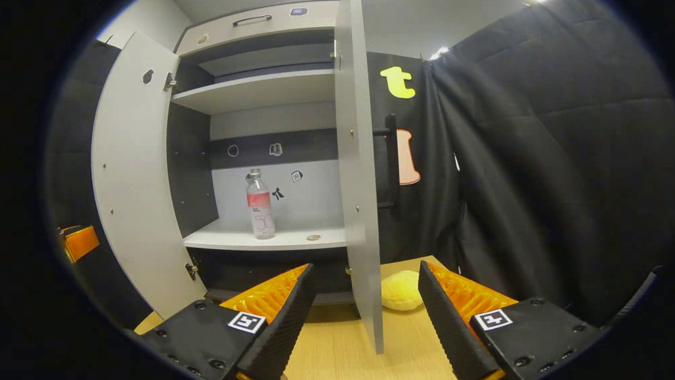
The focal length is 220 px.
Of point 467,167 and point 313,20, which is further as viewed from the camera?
point 467,167

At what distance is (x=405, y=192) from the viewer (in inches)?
39.08

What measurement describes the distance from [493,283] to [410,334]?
0.55 m

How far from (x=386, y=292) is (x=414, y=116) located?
99.3cm

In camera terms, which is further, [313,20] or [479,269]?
[479,269]

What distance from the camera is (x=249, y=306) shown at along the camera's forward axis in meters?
0.09

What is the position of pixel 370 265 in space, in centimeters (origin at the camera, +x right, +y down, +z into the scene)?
(3.4, 9.3, 21.5)

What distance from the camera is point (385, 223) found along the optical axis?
3.173 ft

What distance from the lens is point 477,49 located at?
2.204 ft

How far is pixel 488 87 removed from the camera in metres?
0.69

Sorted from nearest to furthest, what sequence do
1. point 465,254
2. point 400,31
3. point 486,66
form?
point 486,66 → point 465,254 → point 400,31

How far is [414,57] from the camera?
1.14 m

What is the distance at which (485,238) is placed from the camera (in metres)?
0.81

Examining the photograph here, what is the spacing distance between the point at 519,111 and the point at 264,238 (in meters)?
1.02

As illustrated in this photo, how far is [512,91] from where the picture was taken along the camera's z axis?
559 mm

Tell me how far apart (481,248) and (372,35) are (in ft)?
5.44

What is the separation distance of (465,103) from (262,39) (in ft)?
3.23

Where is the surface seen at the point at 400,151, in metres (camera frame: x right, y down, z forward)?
(0.307, -0.216, 0.995)

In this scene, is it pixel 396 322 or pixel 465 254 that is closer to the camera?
pixel 396 322

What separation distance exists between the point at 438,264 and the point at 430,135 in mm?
769

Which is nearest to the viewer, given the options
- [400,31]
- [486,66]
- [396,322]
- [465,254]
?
[396,322]

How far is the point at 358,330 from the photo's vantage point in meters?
0.52

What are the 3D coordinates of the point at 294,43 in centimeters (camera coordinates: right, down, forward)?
(-13.3, -43.5, 42.7)
